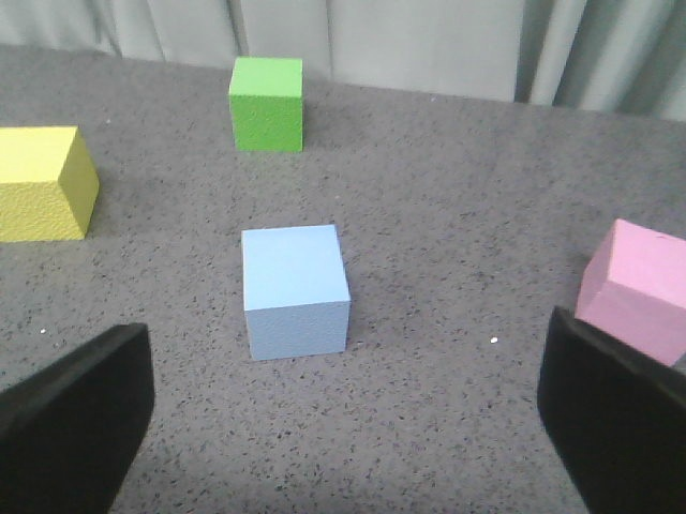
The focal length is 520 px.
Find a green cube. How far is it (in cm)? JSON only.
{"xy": [265, 90], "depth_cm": 44.3}
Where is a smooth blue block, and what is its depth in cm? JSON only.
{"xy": [296, 297], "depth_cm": 30.0}
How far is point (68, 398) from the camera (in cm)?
7.5
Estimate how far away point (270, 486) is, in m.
0.29
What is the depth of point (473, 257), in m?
0.41
